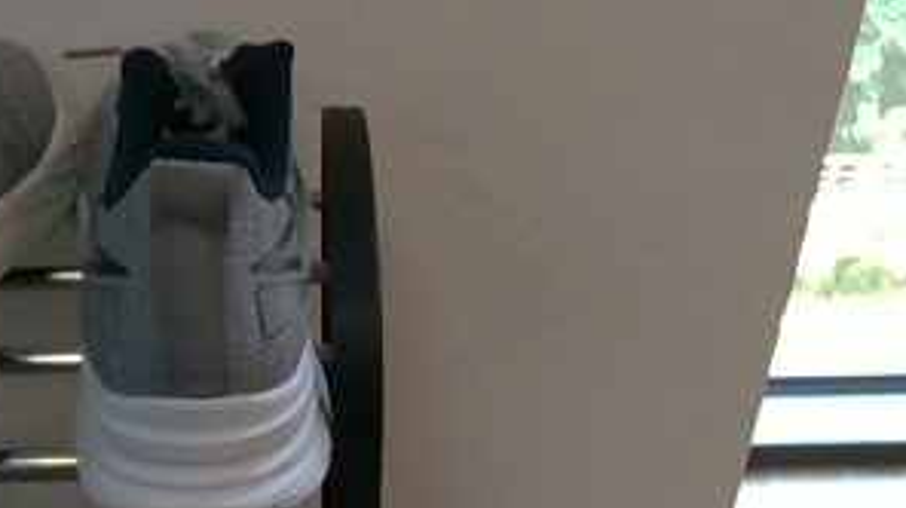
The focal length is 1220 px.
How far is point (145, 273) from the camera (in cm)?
36.4
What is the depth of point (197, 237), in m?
0.359
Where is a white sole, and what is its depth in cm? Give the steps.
Location: (163, 460)
Edges: (77, 450), (328, 433)
Span in pixels = sqrt((328 - 77)**2 + (450 - 433)**2) = 252 px
Real span ~ 8.0 cm
Distance from the camera = focal length * real span / span in pixels = 1220 * 8.0 / 252 = 38.7 cm
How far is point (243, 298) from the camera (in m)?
0.368
